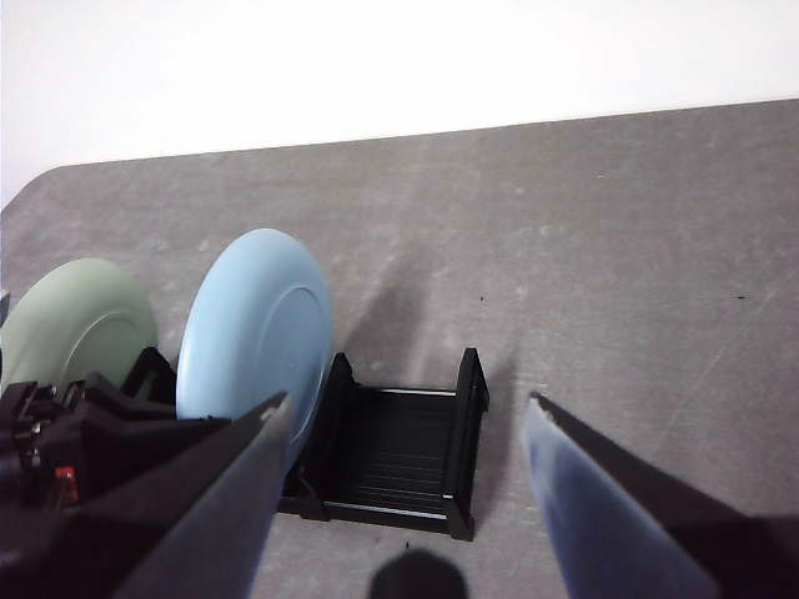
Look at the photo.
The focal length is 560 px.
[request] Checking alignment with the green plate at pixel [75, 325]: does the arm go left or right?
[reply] left
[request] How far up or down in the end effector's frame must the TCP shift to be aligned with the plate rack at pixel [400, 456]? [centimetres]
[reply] 21.6 cm down
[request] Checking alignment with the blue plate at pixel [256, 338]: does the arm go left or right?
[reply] left
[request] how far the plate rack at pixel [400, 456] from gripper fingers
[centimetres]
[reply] about 34.4 cm
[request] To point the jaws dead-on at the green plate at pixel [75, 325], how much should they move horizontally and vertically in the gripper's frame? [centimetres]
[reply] 24.3 cm left, 9.5 cm down
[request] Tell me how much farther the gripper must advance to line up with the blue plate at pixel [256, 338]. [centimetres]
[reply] about 17.7 cm
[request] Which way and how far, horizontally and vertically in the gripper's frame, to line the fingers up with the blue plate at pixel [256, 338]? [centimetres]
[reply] 8.7 cm left, 6.6 cm down
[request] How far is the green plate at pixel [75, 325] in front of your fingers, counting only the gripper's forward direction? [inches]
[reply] about 10.4 in
